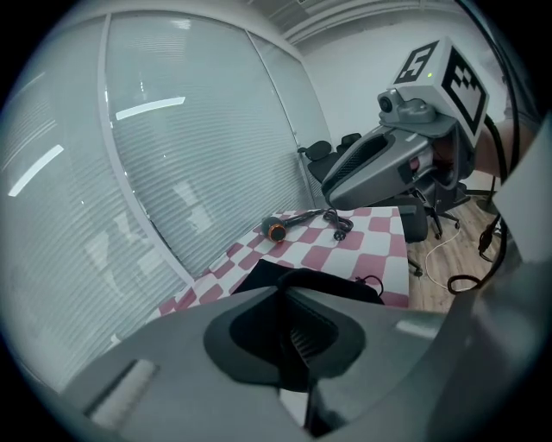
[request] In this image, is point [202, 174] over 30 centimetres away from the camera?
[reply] Yes.
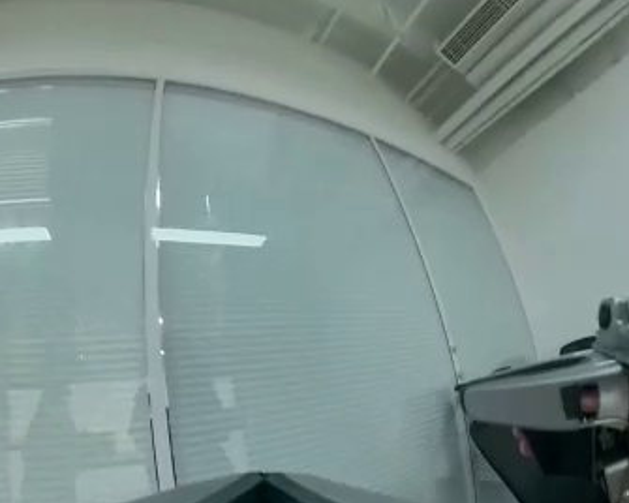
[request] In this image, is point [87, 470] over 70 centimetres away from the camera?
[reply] No.
